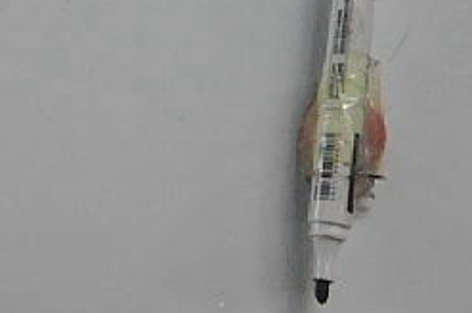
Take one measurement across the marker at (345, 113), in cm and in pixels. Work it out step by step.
Physical size ≈ 1.8 cm
Edge pixels: (315, 111), (367, 115)
Size in pixels = √((367 - 315)² + (115 - 111)²) = 52 px
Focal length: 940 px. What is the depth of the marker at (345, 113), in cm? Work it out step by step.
Depth = focal length × physical size / size in pixels = 940 × 1.8 / 52 = 32.5 cm
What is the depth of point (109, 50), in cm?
35.7
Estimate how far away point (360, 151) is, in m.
0.326
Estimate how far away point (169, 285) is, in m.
0.332
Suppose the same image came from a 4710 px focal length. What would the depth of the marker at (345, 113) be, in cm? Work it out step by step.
Depth = focal length × physical size / size in pixels = 4710 × 1.8 / 52 = 163.0 cm
